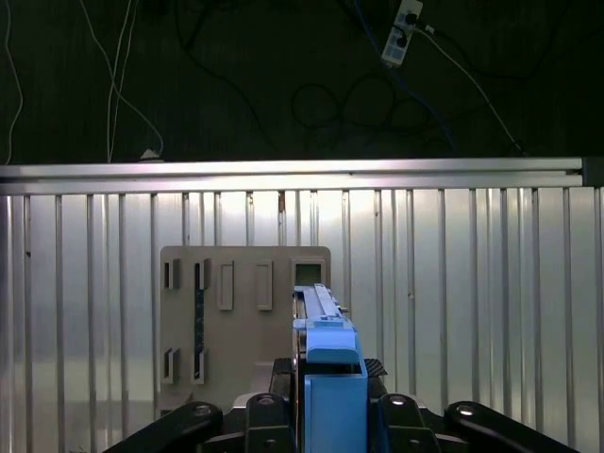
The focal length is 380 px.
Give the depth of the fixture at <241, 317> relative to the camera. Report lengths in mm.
Approx. 453 millimeters

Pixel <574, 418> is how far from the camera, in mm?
Approx. 463 millimeters

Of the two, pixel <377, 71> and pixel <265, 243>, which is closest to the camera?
Pixel <265, 243>

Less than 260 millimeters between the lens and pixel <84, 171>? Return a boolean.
False

